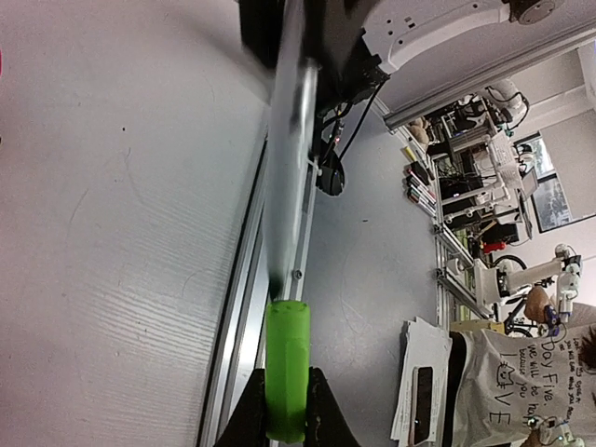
How much farther into the scene does the spot at [337, 331] lie than the spot at [39, 233], in meters? -> 0.198 metres
Is the spot at [84, 302] nearer than 0.4 metres to the camera or not? -> yes
how far away is the spot at [225, 237] from the camera in this shot
(in meters) -> 0.336 metres
the spot at [273, 406] further than 0.04 metres from cam -> yes
Depth reading at the spot at [551, 123], in meters? -> 3.985 metres
the depth at the spot at [162, 25], in meters? -> 0.346 metres
Roughly how far is the spot at [273, 406] from the spot at [225, 237] in the actual scene, in meters? -> 0.274 metres
